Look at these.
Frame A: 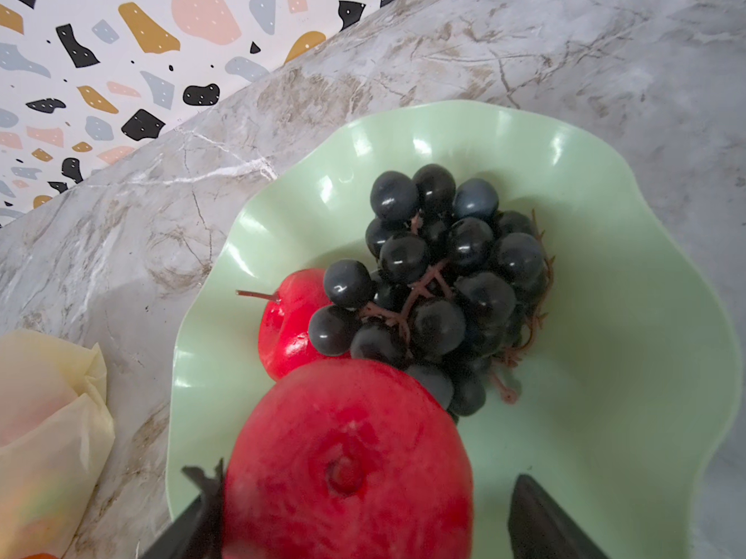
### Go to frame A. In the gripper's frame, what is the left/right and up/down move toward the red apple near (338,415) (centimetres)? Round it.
Correction is 1 cm left and 3 cm up.

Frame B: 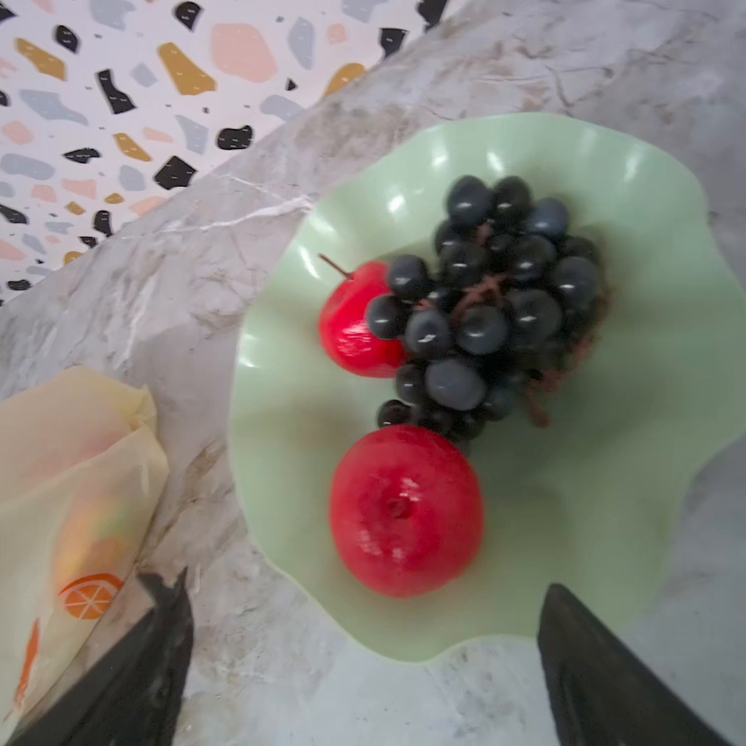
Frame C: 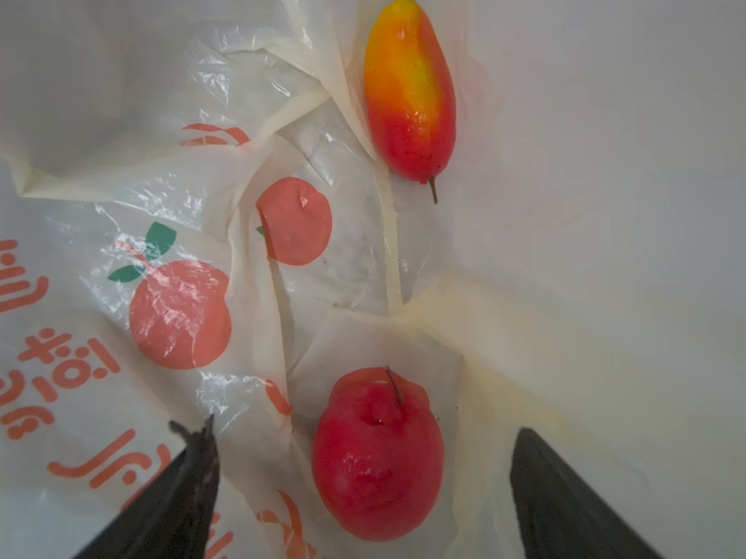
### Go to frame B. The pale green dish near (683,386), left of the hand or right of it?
For the pale green dish near (683,386), it's right.

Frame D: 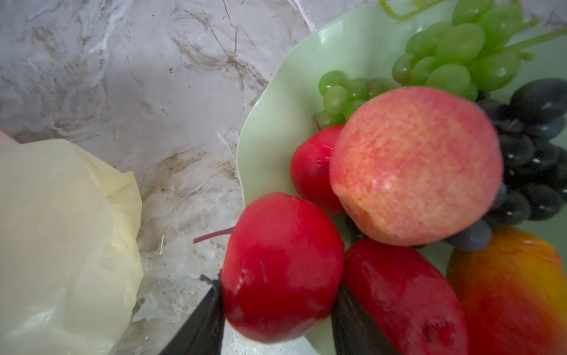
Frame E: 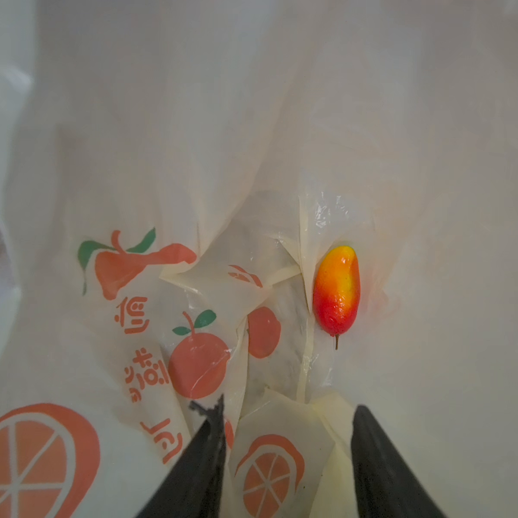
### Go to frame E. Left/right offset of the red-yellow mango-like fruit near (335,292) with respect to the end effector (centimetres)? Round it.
That's 4 cm right.

